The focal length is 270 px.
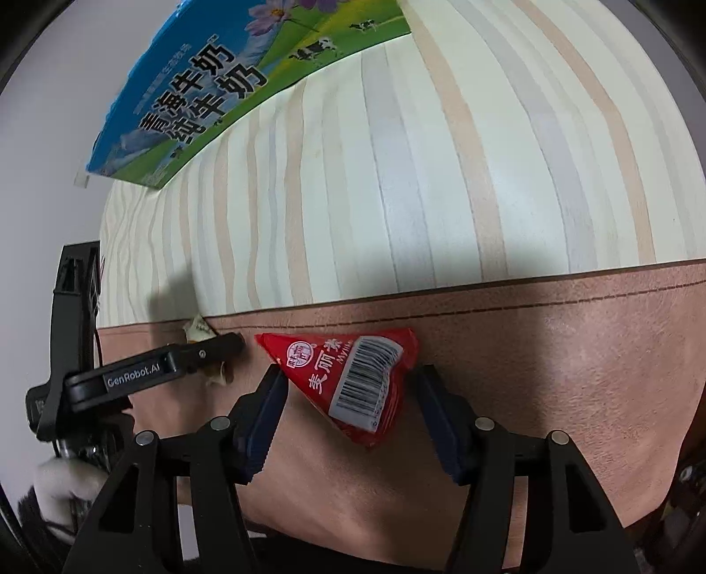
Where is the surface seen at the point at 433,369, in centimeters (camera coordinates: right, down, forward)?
(3.5, 2.9, 10.6)

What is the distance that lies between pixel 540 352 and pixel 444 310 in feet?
0.155

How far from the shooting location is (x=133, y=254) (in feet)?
0.805

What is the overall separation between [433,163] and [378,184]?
0.026 m

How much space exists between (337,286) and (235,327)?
8.4 cm

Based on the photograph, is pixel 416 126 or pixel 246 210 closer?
pixel 416 126

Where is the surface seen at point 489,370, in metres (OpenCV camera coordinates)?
(0.060, 0.031, 0.102)

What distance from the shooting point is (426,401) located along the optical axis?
0.095m

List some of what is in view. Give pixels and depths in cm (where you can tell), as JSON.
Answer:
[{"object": "brown mat", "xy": [573, 375], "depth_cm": 8.3}, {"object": "red triangular packet", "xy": [353, 375]}]

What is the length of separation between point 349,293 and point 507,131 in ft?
0.338

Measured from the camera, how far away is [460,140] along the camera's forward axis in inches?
3.68

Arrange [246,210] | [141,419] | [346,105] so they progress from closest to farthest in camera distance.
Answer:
[346,105]
[246,210]
[141,419]

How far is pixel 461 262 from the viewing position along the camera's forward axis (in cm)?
10.0

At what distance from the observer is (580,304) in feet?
0.270

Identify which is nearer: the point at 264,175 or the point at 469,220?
the point at 469,220

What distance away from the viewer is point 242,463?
0.207ft

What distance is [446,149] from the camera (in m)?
0.097

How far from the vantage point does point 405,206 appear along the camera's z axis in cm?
10.8
